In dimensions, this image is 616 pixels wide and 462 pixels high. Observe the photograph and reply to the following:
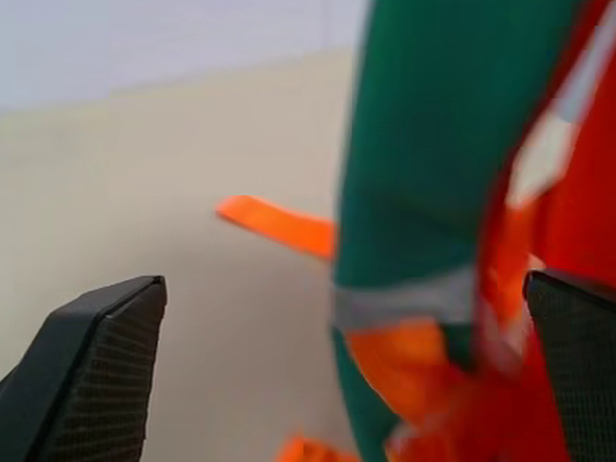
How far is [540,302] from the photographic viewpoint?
0.10 meters

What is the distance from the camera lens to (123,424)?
0.08m

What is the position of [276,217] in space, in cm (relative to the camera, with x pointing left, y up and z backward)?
(1.9, 0.8, -36.6)

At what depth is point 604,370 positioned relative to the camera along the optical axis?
78mm

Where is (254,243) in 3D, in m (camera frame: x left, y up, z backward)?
(0.031, -0.007, -0.349)

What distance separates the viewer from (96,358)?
0.227 feet

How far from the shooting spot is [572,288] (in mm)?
90

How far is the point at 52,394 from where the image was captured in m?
0.06

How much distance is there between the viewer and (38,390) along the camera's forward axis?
0.06m

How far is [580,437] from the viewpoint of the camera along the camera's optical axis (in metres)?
0.08

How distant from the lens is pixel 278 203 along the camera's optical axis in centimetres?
38.3
